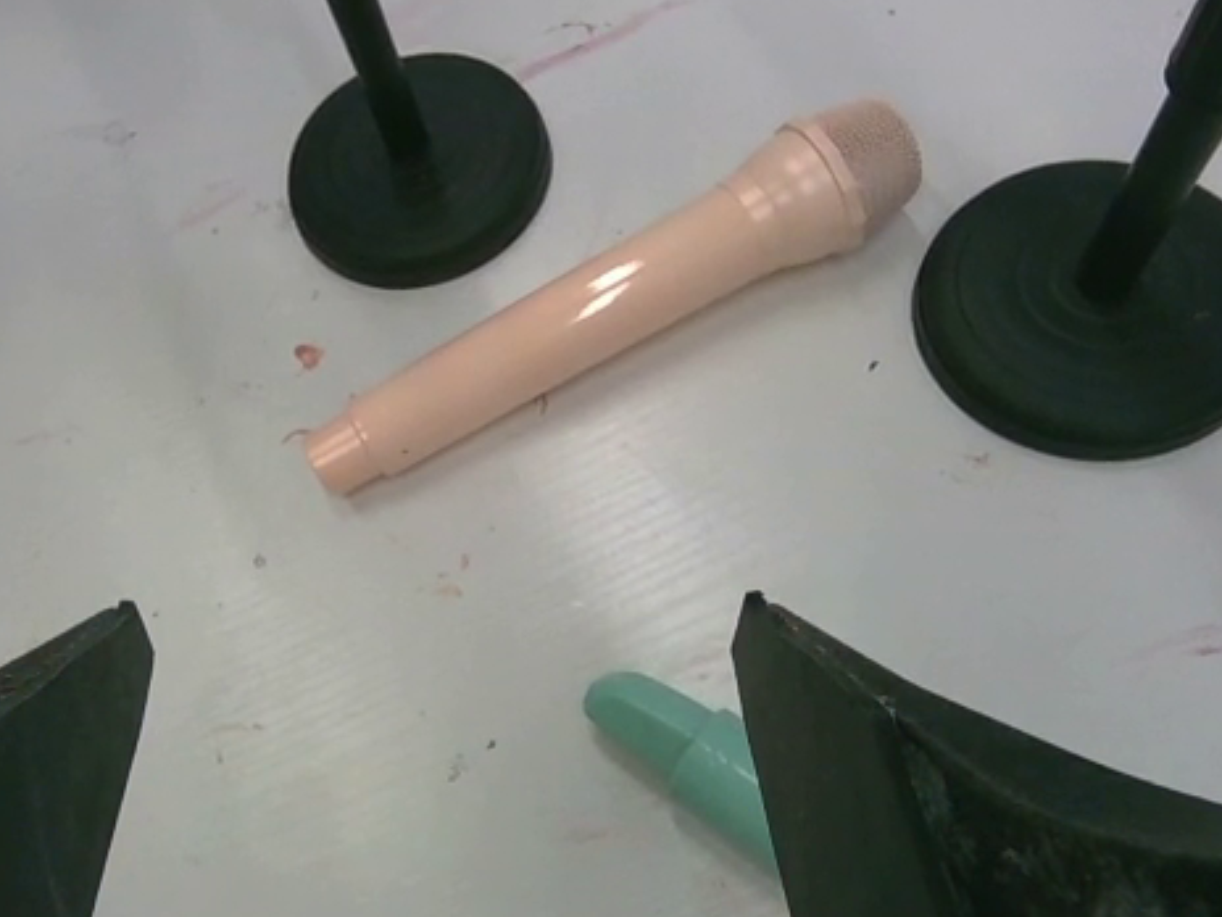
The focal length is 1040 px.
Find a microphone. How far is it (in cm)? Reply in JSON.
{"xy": [833, 175], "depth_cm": 34.1}
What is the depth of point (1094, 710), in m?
0.30
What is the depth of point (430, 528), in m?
0.37
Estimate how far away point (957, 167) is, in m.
0.38
